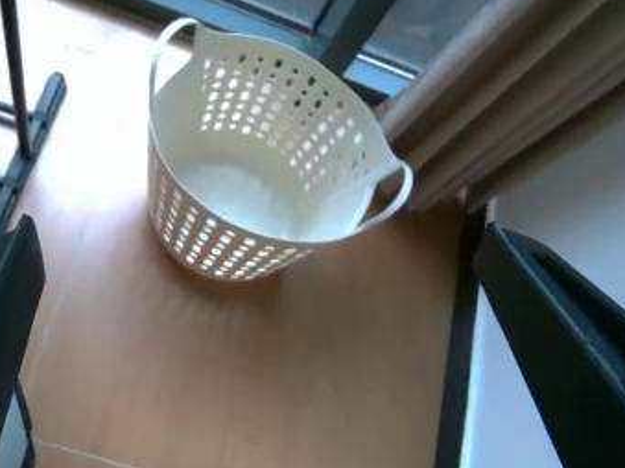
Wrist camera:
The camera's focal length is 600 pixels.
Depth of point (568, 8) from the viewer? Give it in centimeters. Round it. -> 95
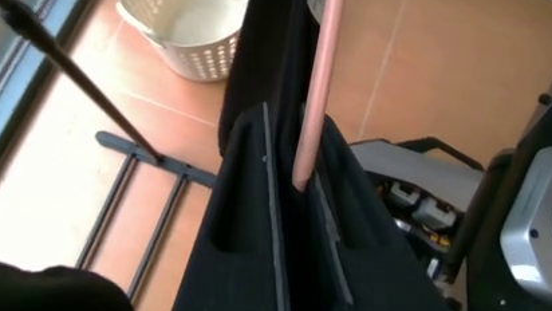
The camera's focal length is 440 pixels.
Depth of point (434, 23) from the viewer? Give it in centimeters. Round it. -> 145
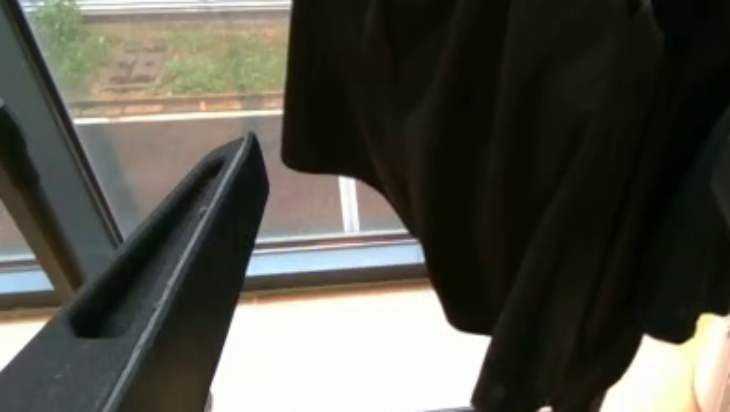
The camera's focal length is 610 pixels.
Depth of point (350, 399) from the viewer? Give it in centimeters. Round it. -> 135
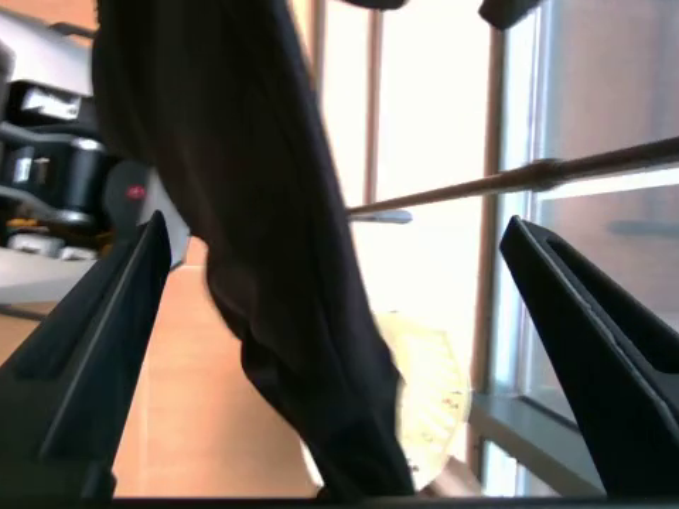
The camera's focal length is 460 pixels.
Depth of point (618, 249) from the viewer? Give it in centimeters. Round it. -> 110
